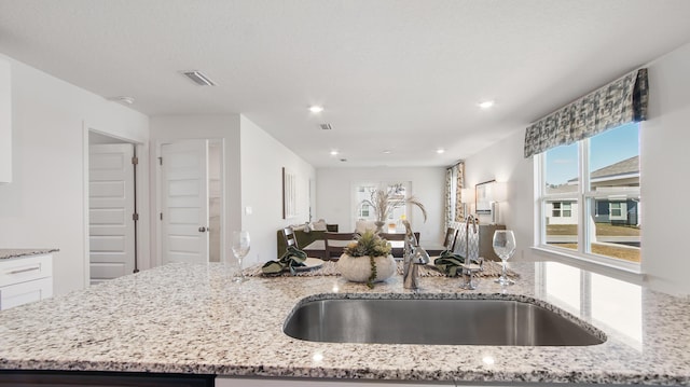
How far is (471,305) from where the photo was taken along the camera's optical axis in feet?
4.11

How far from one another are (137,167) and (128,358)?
397cm

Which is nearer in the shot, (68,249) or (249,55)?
(249,55)

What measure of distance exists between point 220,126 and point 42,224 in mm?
1932

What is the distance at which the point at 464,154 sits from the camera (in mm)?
7172

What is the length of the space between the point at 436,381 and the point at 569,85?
3.26 metres

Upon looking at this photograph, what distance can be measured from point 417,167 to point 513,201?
4.63 meters

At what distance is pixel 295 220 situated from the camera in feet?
23.7

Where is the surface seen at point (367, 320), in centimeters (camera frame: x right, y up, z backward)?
(8, -46, -126)

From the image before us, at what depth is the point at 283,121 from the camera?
4379 millimetres

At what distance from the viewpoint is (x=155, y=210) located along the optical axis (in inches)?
163

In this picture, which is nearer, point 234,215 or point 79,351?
point 79,351

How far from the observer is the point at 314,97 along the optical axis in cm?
338

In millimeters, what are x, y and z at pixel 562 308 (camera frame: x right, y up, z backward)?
(670, -356, -1071)

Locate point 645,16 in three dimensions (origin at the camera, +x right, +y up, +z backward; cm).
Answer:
(168, 99, -194)

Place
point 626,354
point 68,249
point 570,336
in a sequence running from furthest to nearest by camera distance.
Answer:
point 68,249, point 570,336, point 626,354

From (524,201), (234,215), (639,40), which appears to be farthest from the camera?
(524,201)

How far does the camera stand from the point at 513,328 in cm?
123

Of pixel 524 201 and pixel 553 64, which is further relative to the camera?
pixel 524 201

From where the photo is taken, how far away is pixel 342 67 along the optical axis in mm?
2625

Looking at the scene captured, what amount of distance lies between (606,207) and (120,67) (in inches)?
176

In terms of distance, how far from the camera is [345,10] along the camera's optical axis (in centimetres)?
186

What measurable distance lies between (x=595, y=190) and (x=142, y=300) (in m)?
4.04
